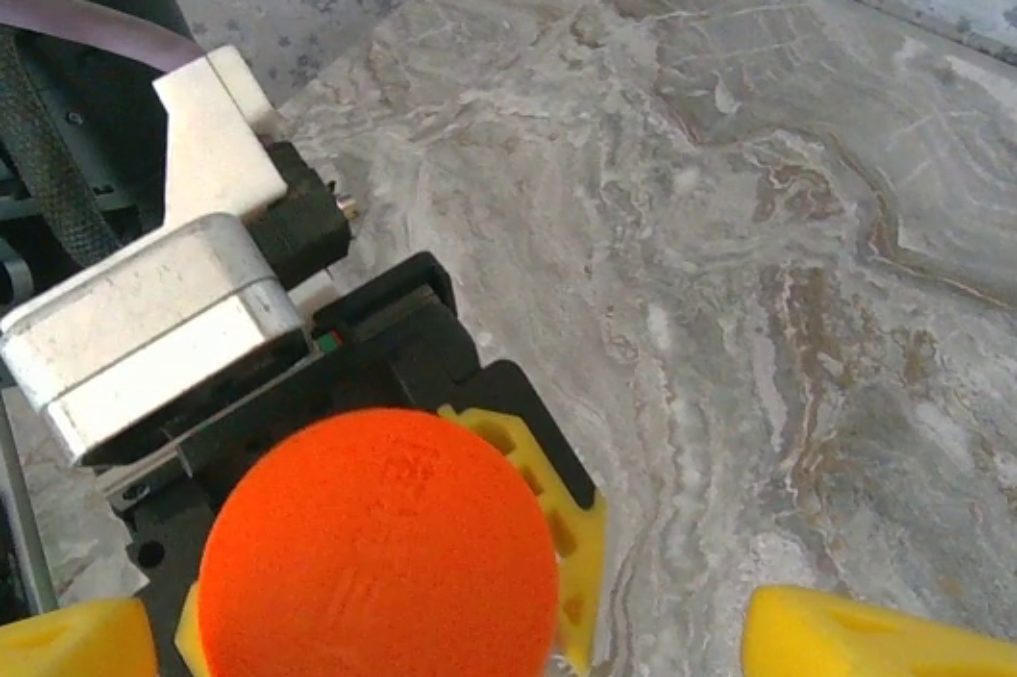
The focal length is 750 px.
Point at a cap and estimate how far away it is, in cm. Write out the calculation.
Location: (375, 593)
Edge pixels: (197, 597), (558, 597)
Apparent size = 558 - 197 = 361 px
True size ~ 4.9 cm
Depth = focal length * true size / apparent size = 750 * 4.9 / 361 = 10.2 cm
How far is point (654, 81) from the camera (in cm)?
55.2
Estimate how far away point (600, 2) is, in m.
0.614
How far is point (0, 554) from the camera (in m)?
0.588
